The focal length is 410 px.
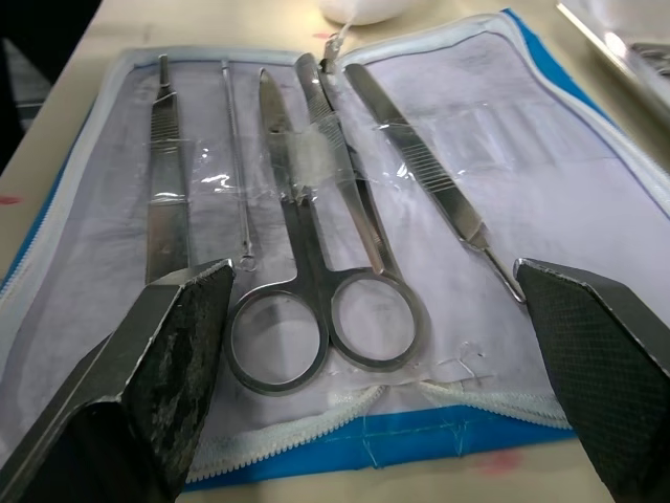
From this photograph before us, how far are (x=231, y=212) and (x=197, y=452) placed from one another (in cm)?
6.1

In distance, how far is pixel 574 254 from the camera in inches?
3.93

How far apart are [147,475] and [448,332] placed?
6.1cm

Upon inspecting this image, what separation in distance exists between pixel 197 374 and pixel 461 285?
0.197ft

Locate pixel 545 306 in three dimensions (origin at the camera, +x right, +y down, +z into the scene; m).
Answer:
(0.045, 0.012, 0.086)

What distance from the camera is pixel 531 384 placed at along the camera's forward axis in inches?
3.23

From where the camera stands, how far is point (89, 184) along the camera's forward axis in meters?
0.114

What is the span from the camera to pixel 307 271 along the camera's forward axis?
10.1 centimetres

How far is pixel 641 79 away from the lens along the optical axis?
141 mm

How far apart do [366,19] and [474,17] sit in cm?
4.5

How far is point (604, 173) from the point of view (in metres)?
0.114

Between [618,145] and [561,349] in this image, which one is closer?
[561,349]

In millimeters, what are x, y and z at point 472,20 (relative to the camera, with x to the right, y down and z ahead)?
(56, -93, 165)

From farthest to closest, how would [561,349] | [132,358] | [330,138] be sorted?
[330,138] → [561,349] → [132,358]

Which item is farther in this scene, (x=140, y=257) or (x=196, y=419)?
(x=140, y=257)

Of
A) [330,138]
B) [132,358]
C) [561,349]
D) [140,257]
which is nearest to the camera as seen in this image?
[132,358]

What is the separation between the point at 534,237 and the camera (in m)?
0.104

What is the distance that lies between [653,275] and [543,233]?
2.5 centimetres

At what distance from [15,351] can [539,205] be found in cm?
12.8

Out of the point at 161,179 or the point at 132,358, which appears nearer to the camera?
the point at 132,358

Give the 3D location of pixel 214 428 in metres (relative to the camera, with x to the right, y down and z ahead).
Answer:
(-0.023, 0.035, 0.078)

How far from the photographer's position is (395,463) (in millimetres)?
76

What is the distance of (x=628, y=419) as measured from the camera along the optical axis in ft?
0.203
